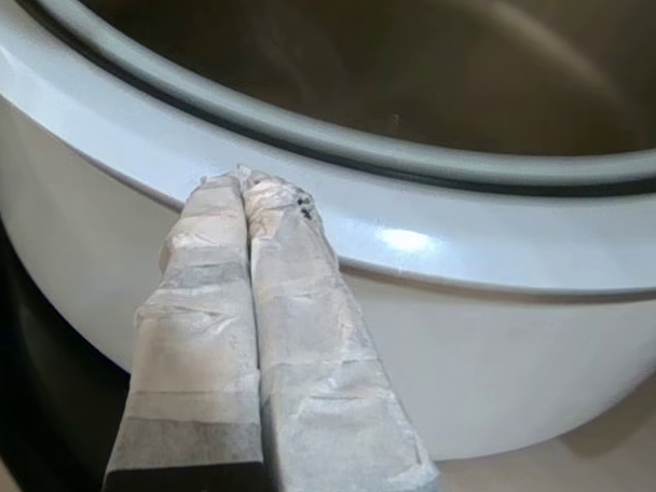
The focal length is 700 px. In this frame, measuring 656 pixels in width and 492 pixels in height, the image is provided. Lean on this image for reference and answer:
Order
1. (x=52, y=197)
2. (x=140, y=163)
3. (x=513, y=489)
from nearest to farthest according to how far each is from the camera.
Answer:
(x=140, y=163), (x=52, y=197), (x=513, y=489)

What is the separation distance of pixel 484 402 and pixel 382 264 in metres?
0.084

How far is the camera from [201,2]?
0.379 m

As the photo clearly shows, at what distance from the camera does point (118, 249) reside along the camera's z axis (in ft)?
0.658

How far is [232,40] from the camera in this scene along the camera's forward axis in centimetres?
37.2

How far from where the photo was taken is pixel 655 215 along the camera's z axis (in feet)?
0.605

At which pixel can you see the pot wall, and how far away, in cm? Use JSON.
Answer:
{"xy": [465, 356], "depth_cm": 20.4}

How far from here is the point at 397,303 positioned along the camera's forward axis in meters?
0.184

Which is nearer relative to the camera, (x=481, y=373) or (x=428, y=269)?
(x=428, y=269)

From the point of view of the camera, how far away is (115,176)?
0.165m

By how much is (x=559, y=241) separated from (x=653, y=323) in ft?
0.180

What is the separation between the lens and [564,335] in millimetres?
201

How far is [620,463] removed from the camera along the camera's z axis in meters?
0.278

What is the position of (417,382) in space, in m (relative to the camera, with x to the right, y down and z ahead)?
(0.025, 0.040, 0.213)

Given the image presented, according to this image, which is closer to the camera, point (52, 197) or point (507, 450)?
point (52, 197)

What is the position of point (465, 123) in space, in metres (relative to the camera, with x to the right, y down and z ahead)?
(0.068, -0.063, 0.374)

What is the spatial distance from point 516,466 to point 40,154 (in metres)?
0.196

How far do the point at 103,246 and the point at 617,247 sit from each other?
5.36 inches
